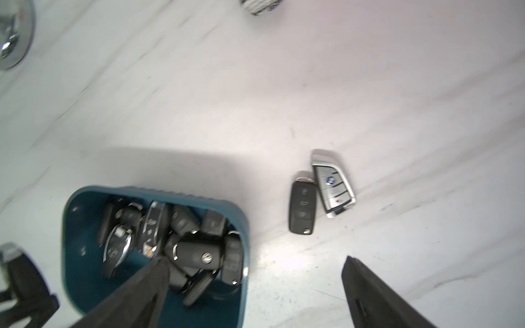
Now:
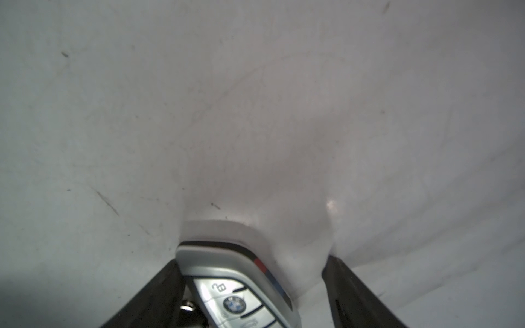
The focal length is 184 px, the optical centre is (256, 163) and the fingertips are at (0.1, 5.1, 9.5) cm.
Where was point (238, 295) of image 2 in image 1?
[333, 175]
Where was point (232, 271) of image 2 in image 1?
[332, 164]
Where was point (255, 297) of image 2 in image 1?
[340, 177]
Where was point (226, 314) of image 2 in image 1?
[327, 184]
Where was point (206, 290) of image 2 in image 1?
[320, 172]
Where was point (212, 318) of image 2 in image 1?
[318, 185]
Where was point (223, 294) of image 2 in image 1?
[327, 174]
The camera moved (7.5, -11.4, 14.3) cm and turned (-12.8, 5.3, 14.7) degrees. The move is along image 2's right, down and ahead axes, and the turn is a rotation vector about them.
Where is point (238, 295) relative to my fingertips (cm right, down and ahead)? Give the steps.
Same point in image 1: (333, 175)
Lens distortion: small
Corrected for the turn = (333, 175) rotated by (12.8, -5.3, -14.7) degrees = (311, 117)
Disparity in y = 117 - 295 = -178 px
Pixels from centre = 117 - 163 = -46 px
Depth = (focal length * move down - pixels from centre * move ahead) / disparity = (184 * (-11.4) - (-46) * 14.3) / (-178) = (-2097.6 - (-657.8)) / (-178) = -1439.8 / (-178) = 8.1 cm
Right of the camera ~ -0.8 cm
Down from the camera ~ 5.4 cm
Offset = (right, down, depth) - fingertips = (-0.8, 5.4, 8.1) - (0.1, 5.1, 9.5) = (-0.9, 0.3, -1.4) cm
Between the fingers? yes
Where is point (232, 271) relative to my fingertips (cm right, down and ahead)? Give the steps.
Same point in image 1: (332, 164)
Lens distortion: small
Corrected for the turn = (332, 164) rotated by (12.8, -5.3, -14.7) degrees = (308, 106)
Disparity in y = 106 - 271 = -165 px
Pixels from centre = 106 - 163 = -57 px
Depth = (focal length * move down - pixels from centre * move ahead) / disparity = (184 * (-11.4) - (-57) * 14.3) / (-165) = (-2097.6 - (-815.1)) / (-165) = -1282.5 / (-165) = 7.8 cm
Right of the camera ~ -1.0 cm
Down from the camera ~ 4.2 cm
Offset = (right, down, depth) - fingertips = (-1.0, 4.2, 7.8) - (0.1, 5.1, 9.5) = (-1.1, -0.9, -1.7) cm
Between the fingers? maybe
